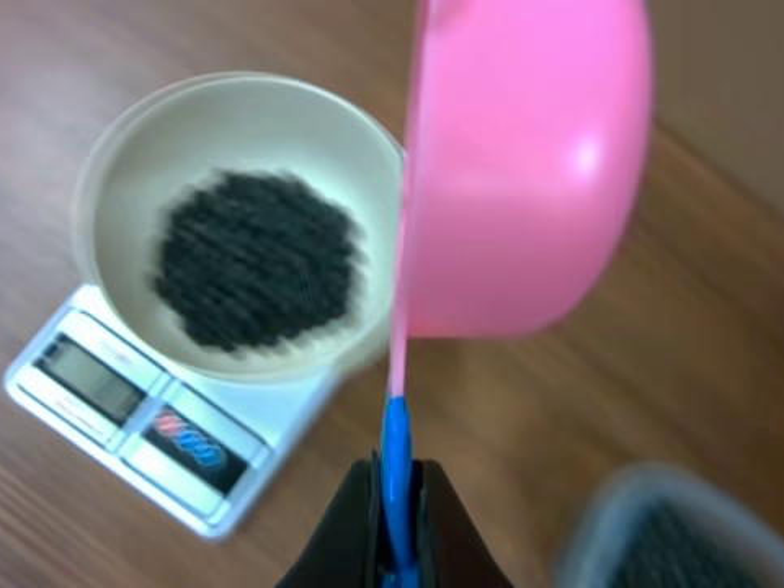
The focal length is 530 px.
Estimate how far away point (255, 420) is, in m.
0.316
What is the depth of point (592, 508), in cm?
37.0
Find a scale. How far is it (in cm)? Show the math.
Pixel: (195, 435)
Edges: (63, 306), (281, 464)
Size in the image = √((281 - 63)² + (464 - 306)²) = 269 px
True size ≈ 16.0 cm
Distance from the camera = focal length · true size / size in the image = 530 · 16.0 / 269 = 31.5 cm
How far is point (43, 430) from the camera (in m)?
0.311
